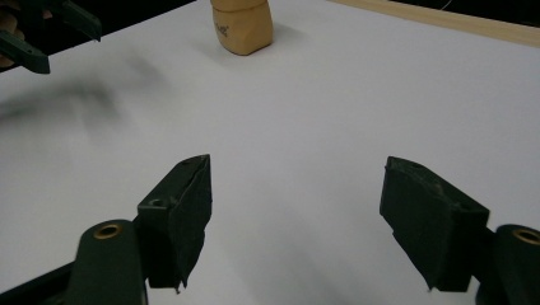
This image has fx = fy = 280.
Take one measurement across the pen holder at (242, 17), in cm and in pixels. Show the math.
Actual size ≈ 7.4 cm
Edges: (215, 27), (271, 27)
Size in pixels = 271 - 215 = 56 px
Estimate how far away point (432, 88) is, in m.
0.265
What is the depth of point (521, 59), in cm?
27.7
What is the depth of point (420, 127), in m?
0.232
